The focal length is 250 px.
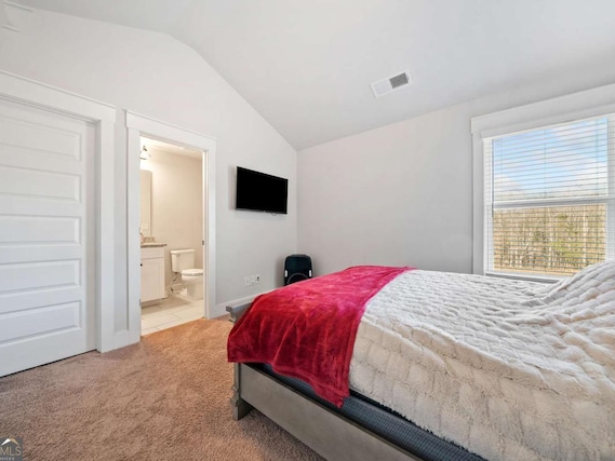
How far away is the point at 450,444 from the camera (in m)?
0.80

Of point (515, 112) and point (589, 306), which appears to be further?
point (515, 112)

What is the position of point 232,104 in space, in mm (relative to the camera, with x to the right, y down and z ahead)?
(-980, -1642, 3238)

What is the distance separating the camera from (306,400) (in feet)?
3.73

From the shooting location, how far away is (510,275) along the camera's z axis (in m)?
2.55

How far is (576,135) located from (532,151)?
0.30m

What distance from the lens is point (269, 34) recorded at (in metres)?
2.49

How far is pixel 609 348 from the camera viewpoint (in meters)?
0.80

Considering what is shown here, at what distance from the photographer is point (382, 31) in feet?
7.56

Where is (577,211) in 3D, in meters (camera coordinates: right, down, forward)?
(2.40, -0.17, 2.33)

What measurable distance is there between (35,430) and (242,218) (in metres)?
2.49

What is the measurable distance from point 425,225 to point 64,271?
3.56 meters

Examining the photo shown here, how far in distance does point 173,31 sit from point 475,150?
3.37 metres

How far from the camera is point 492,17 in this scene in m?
2.04

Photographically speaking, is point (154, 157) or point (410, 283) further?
point (154, 157)

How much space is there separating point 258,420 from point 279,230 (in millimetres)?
2727

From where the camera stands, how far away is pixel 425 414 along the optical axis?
0.82 m

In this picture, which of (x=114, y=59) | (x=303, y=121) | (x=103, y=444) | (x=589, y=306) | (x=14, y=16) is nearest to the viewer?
(x=589, y=306)

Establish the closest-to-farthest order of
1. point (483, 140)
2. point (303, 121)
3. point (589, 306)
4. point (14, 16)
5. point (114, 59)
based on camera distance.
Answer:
point (589, 306)
point (14, 16)
point (114, 59)
point (483, 140)
point (303, 121)

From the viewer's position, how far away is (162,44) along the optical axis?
2556 millimetres

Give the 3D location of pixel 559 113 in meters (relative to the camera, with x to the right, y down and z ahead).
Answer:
(2.24, -1.05, 2.34)

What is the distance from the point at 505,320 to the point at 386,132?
2.70m

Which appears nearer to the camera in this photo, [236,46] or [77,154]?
[77,154]
